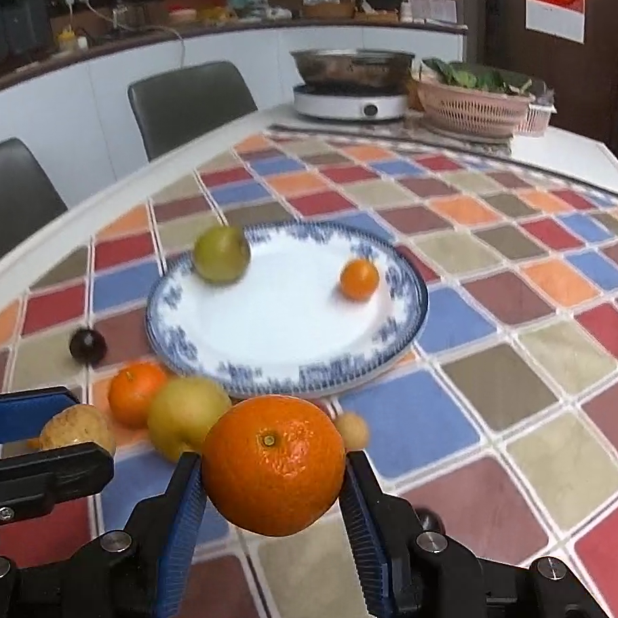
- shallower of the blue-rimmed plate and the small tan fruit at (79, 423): small tan fruit
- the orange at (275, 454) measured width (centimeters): 3.8
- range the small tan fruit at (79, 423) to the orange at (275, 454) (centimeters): 6.4
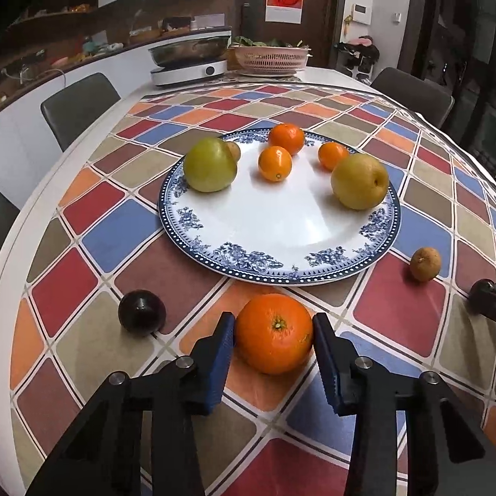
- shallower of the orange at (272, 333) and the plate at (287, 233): orange
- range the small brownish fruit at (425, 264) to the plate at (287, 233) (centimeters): 10.6
